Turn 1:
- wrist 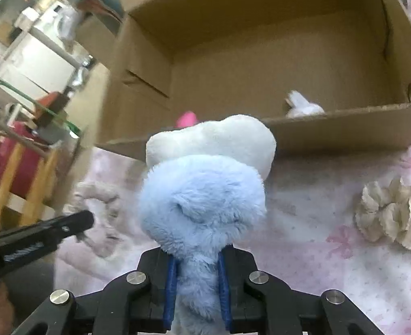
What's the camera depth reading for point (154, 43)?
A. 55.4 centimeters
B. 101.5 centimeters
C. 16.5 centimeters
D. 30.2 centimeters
D
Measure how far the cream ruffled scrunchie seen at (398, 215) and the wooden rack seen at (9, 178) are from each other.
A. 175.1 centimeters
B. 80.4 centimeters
A
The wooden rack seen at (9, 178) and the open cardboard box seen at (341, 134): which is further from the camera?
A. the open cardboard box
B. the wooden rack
B
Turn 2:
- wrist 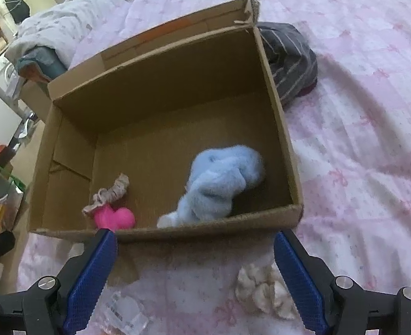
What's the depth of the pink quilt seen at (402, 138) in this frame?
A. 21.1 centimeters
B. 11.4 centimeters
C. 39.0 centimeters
A
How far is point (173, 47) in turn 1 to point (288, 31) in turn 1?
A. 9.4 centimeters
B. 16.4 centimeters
B
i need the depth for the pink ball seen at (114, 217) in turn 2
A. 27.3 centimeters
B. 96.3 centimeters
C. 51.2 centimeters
A
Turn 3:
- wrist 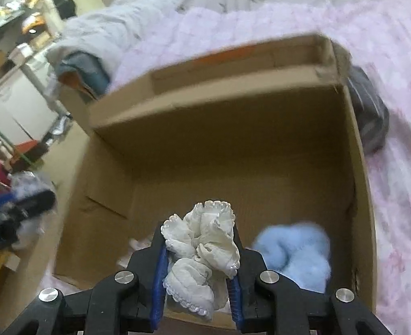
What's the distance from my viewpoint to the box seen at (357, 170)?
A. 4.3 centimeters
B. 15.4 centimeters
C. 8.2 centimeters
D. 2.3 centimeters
B
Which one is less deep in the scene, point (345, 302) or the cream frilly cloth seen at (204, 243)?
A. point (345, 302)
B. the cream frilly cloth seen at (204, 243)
A
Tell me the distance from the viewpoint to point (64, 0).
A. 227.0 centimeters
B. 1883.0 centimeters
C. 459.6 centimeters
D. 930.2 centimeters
A
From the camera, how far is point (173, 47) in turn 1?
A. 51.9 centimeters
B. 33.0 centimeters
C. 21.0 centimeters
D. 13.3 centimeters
B
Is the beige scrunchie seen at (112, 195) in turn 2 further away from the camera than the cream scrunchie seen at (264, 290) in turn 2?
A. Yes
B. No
A
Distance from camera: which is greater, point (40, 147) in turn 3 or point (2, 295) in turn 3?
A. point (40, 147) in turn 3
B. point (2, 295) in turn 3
A
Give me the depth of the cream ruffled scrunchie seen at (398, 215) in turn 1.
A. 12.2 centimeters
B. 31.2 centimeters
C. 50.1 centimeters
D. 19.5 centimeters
A
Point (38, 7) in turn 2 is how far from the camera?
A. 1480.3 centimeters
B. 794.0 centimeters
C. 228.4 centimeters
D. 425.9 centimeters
C
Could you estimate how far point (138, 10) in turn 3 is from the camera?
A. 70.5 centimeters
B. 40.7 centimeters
A
